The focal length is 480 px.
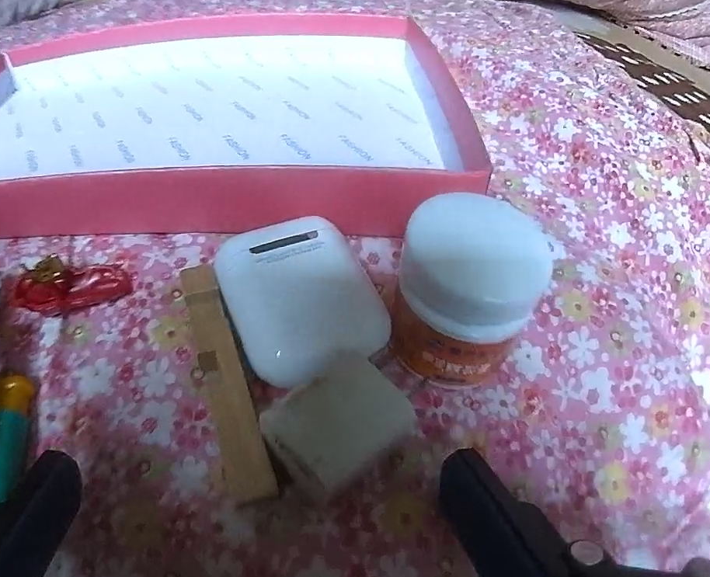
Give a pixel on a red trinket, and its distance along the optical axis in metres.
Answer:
(72,290), 0.140 metres

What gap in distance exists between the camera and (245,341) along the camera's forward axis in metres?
0.129

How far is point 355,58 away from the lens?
277 millimetres

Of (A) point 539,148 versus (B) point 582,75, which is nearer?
(A) point 539,148

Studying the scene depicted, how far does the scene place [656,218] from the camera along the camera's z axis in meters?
0.186

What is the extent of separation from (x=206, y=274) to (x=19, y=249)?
0.294ft

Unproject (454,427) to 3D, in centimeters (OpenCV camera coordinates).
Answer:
(2.9, 3.9, 13.2)

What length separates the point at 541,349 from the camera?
15.0 cm

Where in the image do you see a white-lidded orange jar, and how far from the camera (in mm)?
[472,286], 114 mm

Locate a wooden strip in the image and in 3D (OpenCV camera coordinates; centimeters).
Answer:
(227, 391), at (-3.4, 2.7, 12.2)

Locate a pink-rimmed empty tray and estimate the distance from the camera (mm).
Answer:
[185, 185], 151 mm

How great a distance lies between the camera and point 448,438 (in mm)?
130

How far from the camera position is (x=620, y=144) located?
0.696ft

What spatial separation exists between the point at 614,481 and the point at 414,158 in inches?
6.05

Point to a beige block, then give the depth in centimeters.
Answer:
(340,425), 10.7 centimeters

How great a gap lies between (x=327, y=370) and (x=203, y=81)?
210 mm

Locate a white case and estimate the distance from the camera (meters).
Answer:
(301, 297), 0.134 meters

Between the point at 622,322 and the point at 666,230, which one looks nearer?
the point at 622,322

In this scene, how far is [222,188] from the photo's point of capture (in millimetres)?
154

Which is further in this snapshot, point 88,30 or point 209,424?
point 88,30

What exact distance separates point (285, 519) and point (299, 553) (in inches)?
0.39

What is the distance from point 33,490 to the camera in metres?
0.072

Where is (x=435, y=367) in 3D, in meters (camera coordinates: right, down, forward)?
(0.023, 0.022, 0.134)
